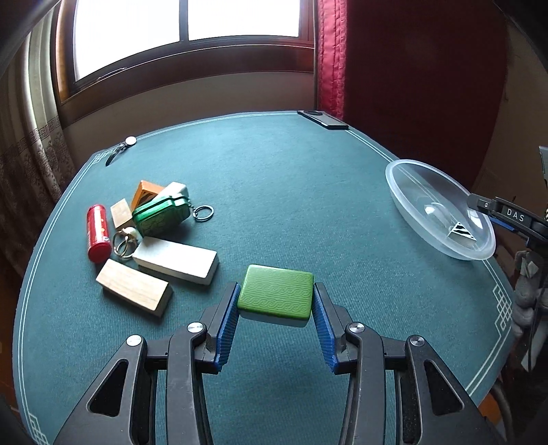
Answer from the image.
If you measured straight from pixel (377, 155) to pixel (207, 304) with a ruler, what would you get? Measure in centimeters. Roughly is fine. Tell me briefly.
The distance from pixel (377, 155) to pixel (207, 304) is 41 cm.
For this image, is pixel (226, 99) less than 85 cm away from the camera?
Yes.
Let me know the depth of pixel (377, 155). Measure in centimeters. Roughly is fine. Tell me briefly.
Pixel (377, 155) has a depth from the camera of 38 cm.
